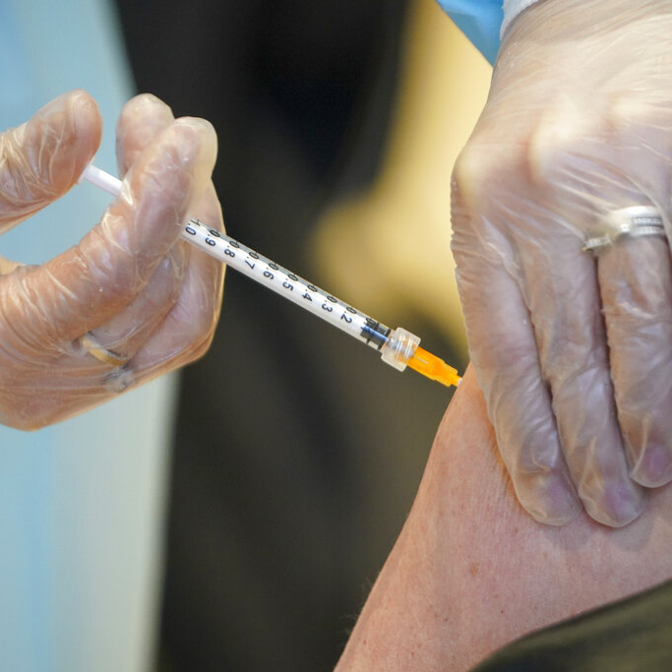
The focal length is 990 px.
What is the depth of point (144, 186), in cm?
26.3
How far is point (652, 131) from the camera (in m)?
0.228
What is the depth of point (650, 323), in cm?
22.1
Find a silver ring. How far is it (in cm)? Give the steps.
Position in the image: (627, 226)
Edge pixels: (583, 243), (660, 213)
Span in pixels = sqrt((660 - 583)^2 + (243 - 213)^2) = 83 px
Real span ≈ 1.9 cm
Distance from the camera = focal length * real span / span in pixels = 990 * 1.9 / 83 = 22.7 cm
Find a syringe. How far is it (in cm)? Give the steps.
Position in the image: (303, 295)
Edge pixels: (86, 171), (460, 380)
Span in pixels = sqrt((460 - 86)^2 + (380 - 171)^2) = 428 px
Real span ≈ 12.4 cm
Distance from the camera = focal length * real span / span in pixels = 990 * 12.4 / 428 = 28.7 cm
